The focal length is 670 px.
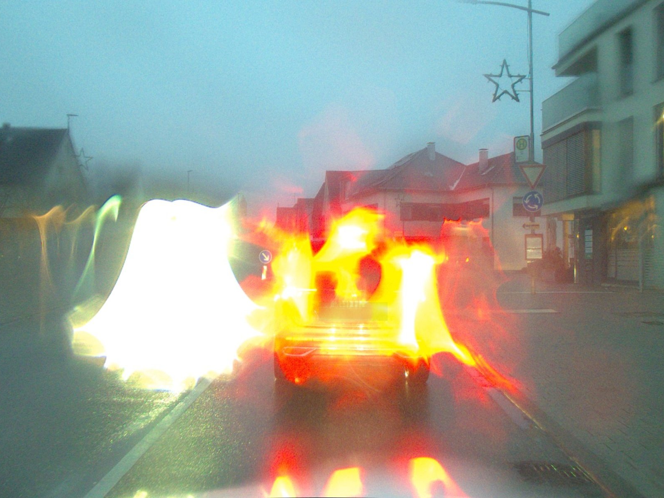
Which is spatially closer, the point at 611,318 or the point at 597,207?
the point at 611,318

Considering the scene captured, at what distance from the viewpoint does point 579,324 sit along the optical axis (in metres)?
12.2

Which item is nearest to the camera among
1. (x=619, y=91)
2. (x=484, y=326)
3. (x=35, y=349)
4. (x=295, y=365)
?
(x=295, y=365)

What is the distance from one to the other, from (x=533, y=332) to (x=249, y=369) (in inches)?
212

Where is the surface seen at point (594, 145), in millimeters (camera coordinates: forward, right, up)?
(26236, 10193, 3824)

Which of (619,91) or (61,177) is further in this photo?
(61,177)

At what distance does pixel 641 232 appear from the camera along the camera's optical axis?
20.1 metres

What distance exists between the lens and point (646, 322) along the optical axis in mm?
11995

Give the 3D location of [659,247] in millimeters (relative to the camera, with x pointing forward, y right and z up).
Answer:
(21968, 10641, 42)

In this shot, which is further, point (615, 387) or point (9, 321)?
point (9, 321)

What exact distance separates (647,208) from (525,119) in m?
6.58

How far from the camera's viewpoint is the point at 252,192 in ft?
73.2

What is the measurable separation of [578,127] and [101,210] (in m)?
63.9

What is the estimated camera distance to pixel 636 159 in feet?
77.1

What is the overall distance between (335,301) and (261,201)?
611 inches

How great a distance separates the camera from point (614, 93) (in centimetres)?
2517

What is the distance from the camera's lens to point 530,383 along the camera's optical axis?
766 cm

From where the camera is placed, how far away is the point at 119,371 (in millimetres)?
8063

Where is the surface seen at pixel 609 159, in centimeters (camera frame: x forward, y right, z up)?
(2568, 1054, 326)

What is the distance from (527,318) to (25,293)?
1324cm

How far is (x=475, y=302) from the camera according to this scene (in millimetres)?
17148

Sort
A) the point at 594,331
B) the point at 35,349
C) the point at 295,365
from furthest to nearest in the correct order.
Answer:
the point at 594,331, the point at 35,349, the point at 295,365

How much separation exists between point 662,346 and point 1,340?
382 inches
